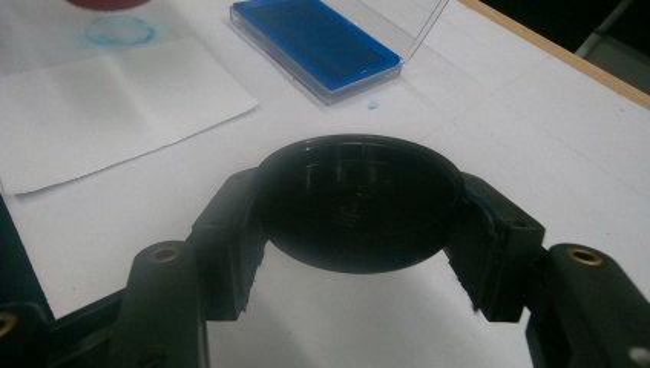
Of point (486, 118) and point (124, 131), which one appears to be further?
point (486, 118)

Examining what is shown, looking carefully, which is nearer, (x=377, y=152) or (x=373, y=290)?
(x=377, y=152)

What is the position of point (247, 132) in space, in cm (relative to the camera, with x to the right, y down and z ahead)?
(-5.1, -3.4, 22.0)

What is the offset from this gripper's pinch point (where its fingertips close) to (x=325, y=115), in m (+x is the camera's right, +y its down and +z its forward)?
(-0.008, -0.056, 0.133)

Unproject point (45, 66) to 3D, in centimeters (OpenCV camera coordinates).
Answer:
(-18.9, -7.9, 22.4)

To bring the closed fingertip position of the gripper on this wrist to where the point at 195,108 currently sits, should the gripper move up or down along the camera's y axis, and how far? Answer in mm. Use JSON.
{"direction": "up", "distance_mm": 58}

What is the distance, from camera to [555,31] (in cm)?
142.6

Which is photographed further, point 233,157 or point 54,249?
point 233,157

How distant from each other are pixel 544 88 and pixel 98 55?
0.40 metres

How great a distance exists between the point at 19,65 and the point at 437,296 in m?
0.30

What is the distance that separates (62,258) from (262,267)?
9.0cm

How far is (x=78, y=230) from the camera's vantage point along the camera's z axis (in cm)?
15.9

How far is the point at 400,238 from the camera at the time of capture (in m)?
0.07

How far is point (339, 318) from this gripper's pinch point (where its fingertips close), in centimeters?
7.1

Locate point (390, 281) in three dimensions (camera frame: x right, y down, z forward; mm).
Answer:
(34, 51, 172)

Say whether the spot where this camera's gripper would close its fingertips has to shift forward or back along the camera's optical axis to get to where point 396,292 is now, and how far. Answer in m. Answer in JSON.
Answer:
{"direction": "forward", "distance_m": 0.057}

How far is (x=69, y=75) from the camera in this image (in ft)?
0.73

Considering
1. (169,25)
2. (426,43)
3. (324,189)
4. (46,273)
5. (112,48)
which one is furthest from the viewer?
(426,43)

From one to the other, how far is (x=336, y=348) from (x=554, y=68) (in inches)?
15.18

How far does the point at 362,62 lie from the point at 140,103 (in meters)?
0.17

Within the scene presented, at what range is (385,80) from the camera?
284mm

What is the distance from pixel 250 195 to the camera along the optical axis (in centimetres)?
7.6

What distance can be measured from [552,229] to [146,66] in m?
0.30

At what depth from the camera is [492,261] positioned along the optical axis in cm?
6.8

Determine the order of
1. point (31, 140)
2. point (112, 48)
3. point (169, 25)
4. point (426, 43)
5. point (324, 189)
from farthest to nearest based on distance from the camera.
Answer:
point (426, 43) > point (169, 25) > point (112, 48) > point (31, 140) > point (324, 189)

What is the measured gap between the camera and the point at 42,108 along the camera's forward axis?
20.1 cm

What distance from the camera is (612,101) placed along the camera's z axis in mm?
340
